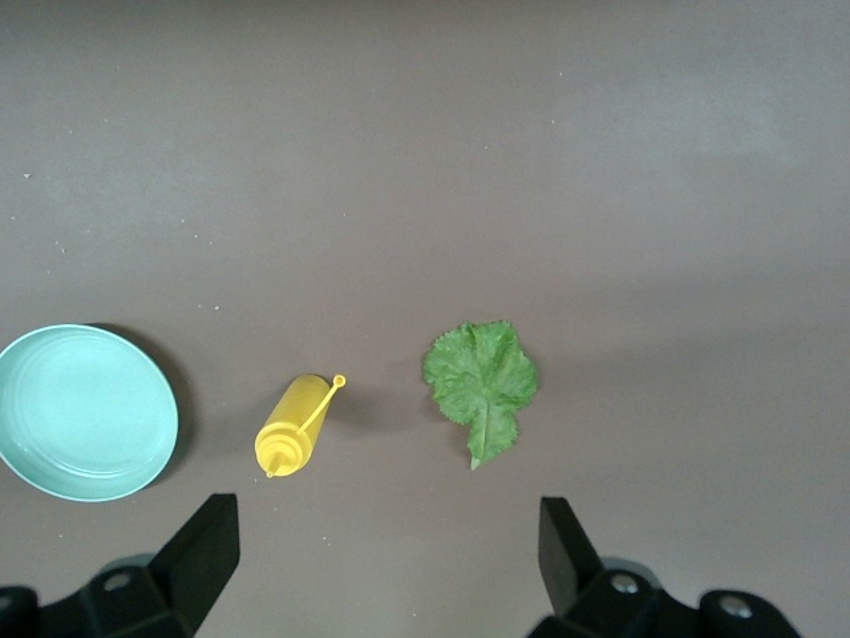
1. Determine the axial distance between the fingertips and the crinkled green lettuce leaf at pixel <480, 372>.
approx. 395 mm
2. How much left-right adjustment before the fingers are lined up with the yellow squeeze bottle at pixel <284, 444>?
105 mm left
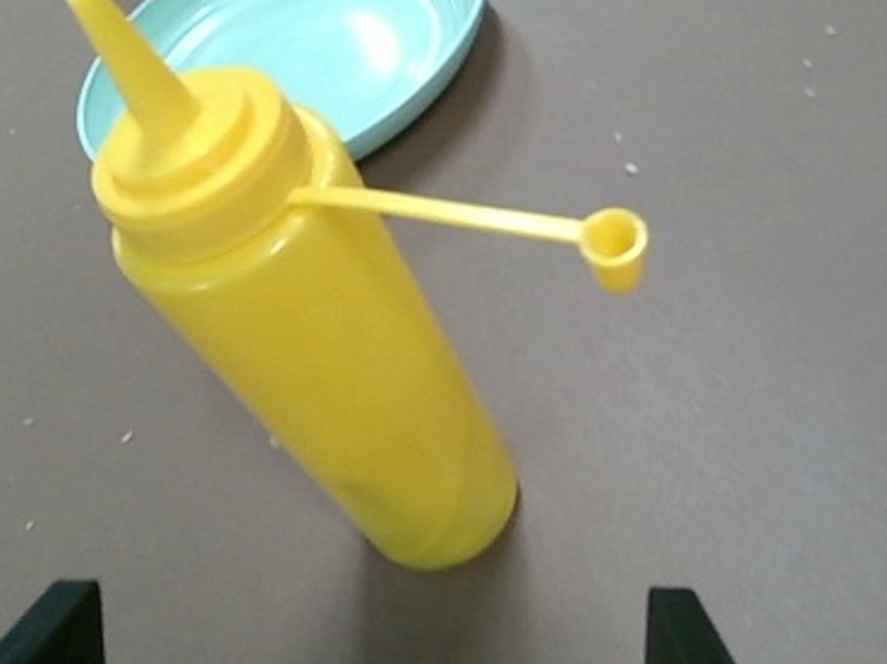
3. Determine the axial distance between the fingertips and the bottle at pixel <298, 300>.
approx. 11 mm
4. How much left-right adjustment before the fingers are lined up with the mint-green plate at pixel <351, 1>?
32 mm left
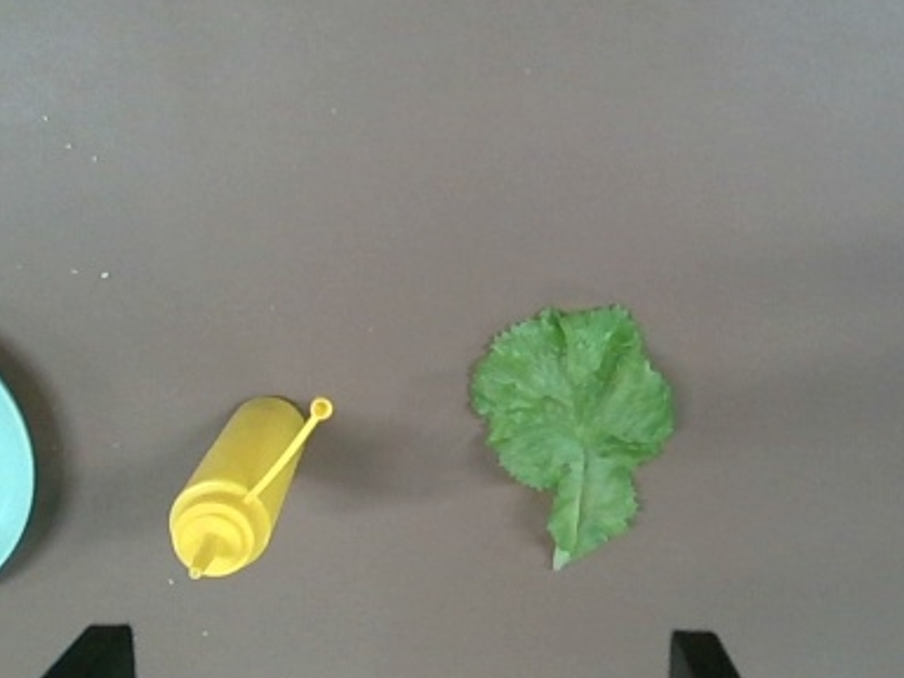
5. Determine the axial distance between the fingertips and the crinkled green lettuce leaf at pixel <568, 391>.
approx. 392 mm
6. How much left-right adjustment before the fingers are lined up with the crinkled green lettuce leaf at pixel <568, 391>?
73 mm right
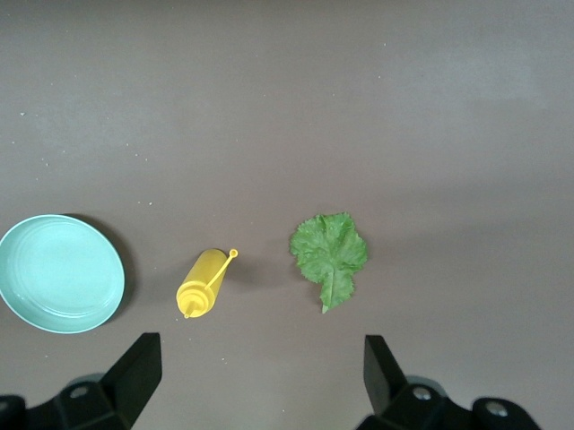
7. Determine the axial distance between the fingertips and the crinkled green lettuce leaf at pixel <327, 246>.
approx. 392 mm
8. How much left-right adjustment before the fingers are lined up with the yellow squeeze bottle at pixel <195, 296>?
100 mm left
